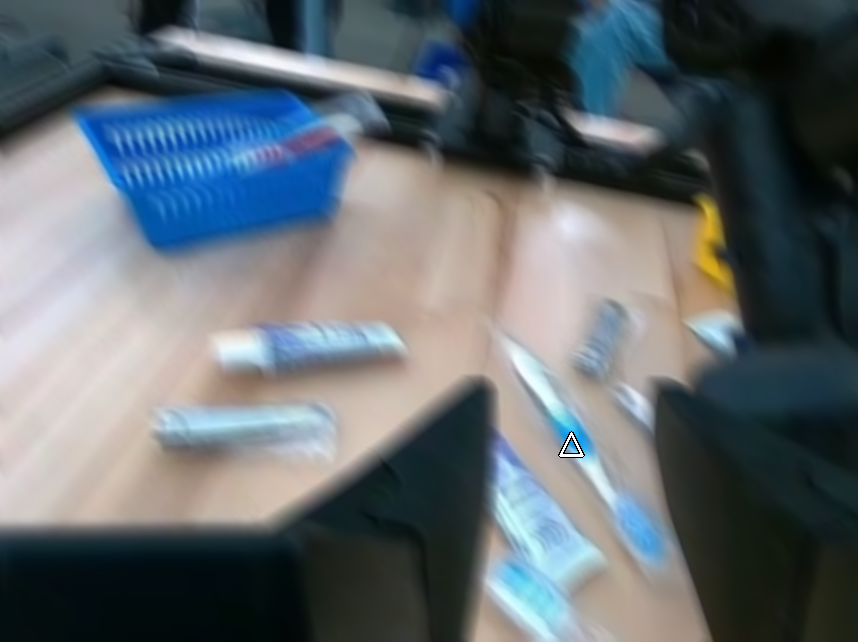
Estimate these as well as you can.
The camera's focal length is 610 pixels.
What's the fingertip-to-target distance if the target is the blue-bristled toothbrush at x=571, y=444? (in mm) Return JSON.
{"answer_mm": 236}
